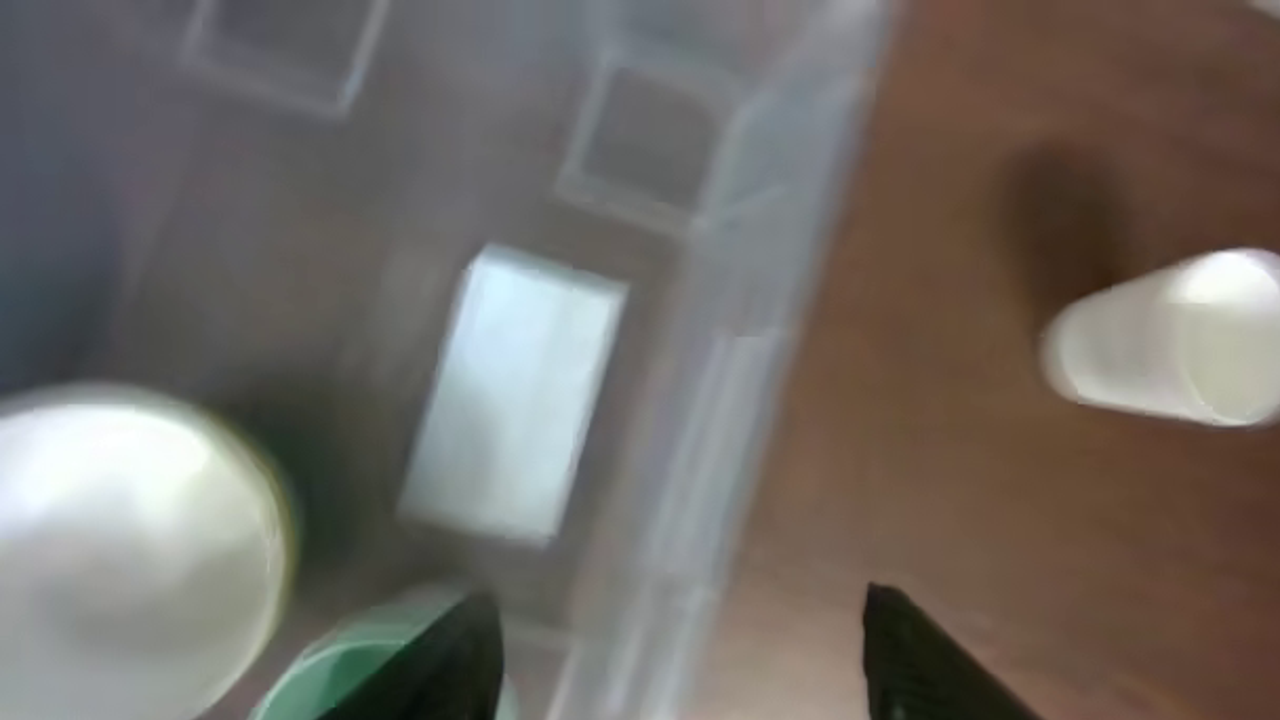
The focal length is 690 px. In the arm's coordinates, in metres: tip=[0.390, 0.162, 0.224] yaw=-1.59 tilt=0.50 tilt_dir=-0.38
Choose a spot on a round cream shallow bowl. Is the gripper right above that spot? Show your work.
Round cream shallow bowl: at (148, 529)
Where the gripper would land: (576, 469)
Offset right in the picture ≈ -0.170 m
Offset up in the picture ≈ -0.019 m
Picture right, in the arm's axes = (cos(yaw), sin(yaw)) = (cos(-1.59), sin(-1.59)) = (-0.019, -1.000)
Picture up, in the arm's axes = (-sin(yaw), cos(yaw)) = (1.000, -0.019)
Move = offset right × picture right + offset up × picture up = -0.170 × (-0.019, -1.000) + (-0.019) × (1.000, -0.019) = (-0.016, 0.170) m
Target = tip + move = (0.390, 0.162) + (-0.016, 0.170) = (0.374, 0.332) m
Distance to move = √((-0.016)² + 0.170²) = 0.171 m
Lined up (within 0.02 m)? 0.171 ≥ 0.02, so no
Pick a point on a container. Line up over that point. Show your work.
Container: at (1190, 346)
Where the gripper would land: (576, 469)
Offset right in the picture ≈ 0.267 m
Offset up in the picture ≈ 0.058 m
Picture right, in the arm's axes = (cos(yaw), sin(yaw)) = (cos(-1.59), sin(-1.59)) = (-0.019, -1.000)
Picture up, in the arm's axes = (-sin(yaw), cos(yaw)) = (1.000, -0.019)
Move = offset right × picture right + offset up × picture up = 0.267 × (-0.019, -1.000) + 0.058 × (1.000, -0.019) = (0.053, -0.268) m
Target = tip + move = (0.390, 0.162) + (0.053, -0.268) = (0.443, -0.106) m
Distance to move = √(0.053² + (-0.268)²) = 0.273 m
Already lined up (within 0.02 m)? 0.273 ≥ 0.02, so no
